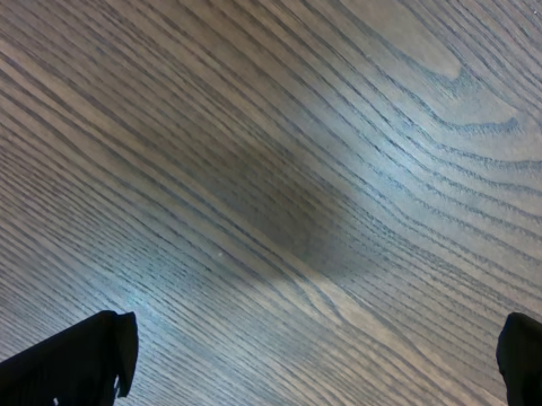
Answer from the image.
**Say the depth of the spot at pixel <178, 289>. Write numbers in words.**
One hundred ninety-five millimetres.

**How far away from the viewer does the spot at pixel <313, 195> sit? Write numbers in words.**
One hundred eighty-three millimetres.

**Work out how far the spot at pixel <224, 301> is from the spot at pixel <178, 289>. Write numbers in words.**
Twenty-four millimetres.

